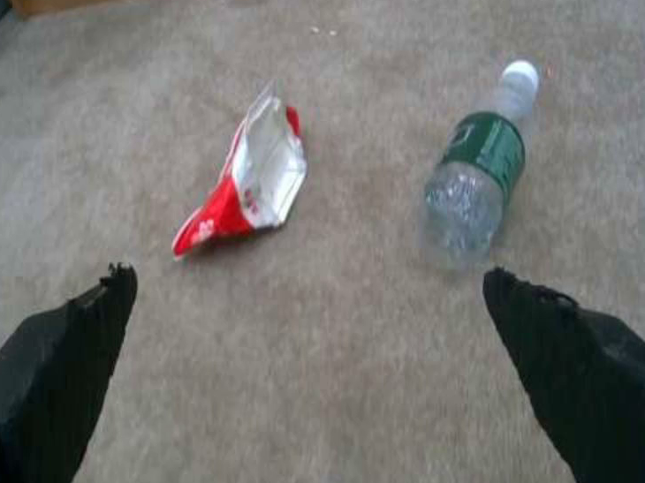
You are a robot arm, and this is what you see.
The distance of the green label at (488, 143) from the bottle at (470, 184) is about 3.4 centimeters.
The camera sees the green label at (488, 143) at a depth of 31.0 centimeters.
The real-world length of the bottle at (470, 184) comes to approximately 17.5 centimeters.
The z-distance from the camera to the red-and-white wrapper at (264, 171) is 38.9 centimeters.
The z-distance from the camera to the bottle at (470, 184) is 29.7 centimeters.
